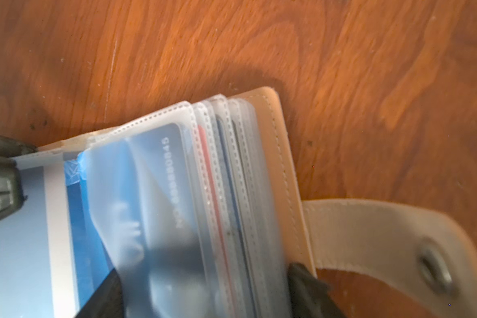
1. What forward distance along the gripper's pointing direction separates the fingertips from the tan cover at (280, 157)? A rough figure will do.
About 2 centimetres
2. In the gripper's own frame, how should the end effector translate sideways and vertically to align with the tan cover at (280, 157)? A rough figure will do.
2 centimetres to the right, 4 centimetres up
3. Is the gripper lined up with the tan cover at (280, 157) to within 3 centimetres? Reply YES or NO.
NO
